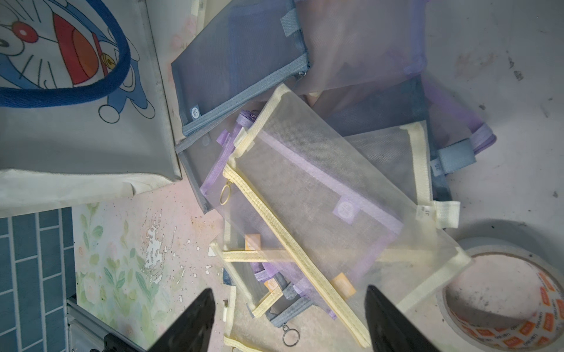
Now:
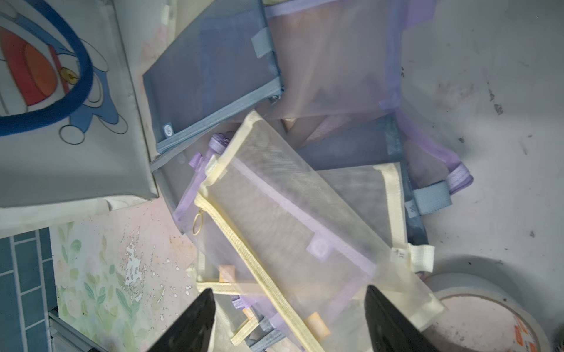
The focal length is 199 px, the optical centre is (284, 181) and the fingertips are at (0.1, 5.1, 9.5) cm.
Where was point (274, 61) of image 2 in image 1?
[301, 39]
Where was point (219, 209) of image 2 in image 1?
[246, 180]
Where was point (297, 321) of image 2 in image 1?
[324, 282]
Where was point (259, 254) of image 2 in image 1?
[286, 220]
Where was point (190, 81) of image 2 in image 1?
[218, 64]
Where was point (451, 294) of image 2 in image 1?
[475, 253]
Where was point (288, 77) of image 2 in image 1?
[313, 54]
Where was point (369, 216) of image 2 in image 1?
[394, 177]
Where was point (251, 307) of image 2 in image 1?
[276, 274]
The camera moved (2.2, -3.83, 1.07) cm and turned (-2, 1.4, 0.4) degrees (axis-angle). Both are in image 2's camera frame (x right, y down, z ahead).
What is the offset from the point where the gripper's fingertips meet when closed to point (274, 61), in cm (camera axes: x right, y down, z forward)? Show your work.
Match in image 1: (301, 39)
Lens distortion: small, but non-square pixels can throw off triangulation
Depth ≈ 20.0 cm
Right of the camera ≈ -1.0 cm
Down from the camera ≈ -11.3 cm
Offset = (right, down, depth) - fingertips = (-1.0, -11.3, 20.0) - (0.1, 5.1, 9.5) = (-1.1, -16.4, 10.5) cm
If I closed now, would that point be between the fingertips? no
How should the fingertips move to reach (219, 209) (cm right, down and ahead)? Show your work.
Match in image 1: (246, 180)
Lens distortion: small
Corrected for the turn = (246, 180) rotated by (2, -1.4, -0.4) degrees = (241, 173)
Disparity in y = 173 - 209 = -36 px
Pixels from centre = 173 - 181 = -8 px
Depth = (focal length × move down - pixels from centre × move ahead) / disparity = (199 × (-3.83) - (-8) × 1.07) / (-36) = (-762.17 - (-8.56)) / (-36) = -753.61 / (-36) = 20.9 cm
Right of the camera = (x - centre x) × depth / focal length = (219 - 284) × 20.9 / 199 = -6.8 cm
Down from the camera = (y - centre y) × depth / focal length = (209 - 181) × 20.9 / 199 = 2.9 cm
Offset = (right, down, depth) - fingertips = (-6.8, 2.9, 20.9) - (0.1, 5.1, 9.5) = (-6.9, -2.2, 11.4) cm
If I closed now, would that point be between the fingertips? no
